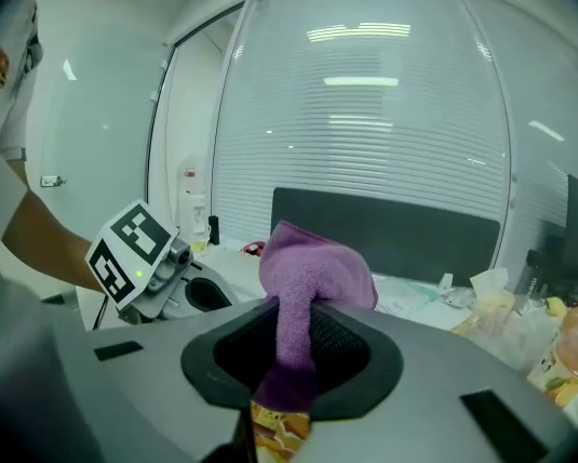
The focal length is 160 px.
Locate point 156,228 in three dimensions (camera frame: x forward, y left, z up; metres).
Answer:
(0.147, 0.141, 0.000)

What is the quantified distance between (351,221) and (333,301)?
1.447ft

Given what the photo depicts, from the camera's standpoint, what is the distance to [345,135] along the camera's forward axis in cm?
48.2

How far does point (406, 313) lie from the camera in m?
0.316

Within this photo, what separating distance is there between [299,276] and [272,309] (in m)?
0.028

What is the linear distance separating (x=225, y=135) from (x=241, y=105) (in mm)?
162

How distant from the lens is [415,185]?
1.390 ft

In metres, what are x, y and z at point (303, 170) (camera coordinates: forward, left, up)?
(0.559, -0.050, 0.219)

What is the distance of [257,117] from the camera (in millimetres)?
593

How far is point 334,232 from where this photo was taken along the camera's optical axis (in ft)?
1.750

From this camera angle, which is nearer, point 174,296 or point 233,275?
point 174,296

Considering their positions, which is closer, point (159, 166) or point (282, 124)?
point (282, 124)

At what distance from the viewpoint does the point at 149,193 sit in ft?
3.887

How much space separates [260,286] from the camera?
371 mm

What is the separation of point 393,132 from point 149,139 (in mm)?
1693

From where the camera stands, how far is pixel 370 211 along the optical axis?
1.558 ft

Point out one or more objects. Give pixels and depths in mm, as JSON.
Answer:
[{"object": "cloth", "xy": [307, 286], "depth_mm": 104}]

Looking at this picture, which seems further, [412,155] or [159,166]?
[159,166]
